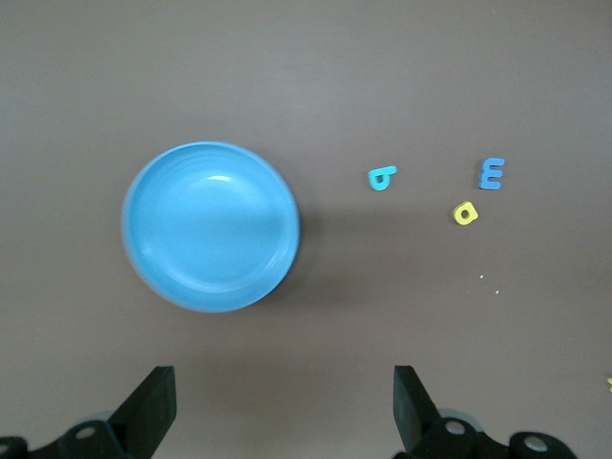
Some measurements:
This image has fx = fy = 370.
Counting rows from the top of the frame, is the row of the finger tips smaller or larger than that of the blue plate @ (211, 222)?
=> Larger.
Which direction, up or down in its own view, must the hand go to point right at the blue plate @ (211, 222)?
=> Up.
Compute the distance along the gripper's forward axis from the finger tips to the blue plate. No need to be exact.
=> 28 centimeters.
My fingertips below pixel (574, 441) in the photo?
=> No.
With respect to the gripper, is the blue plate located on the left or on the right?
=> Left.
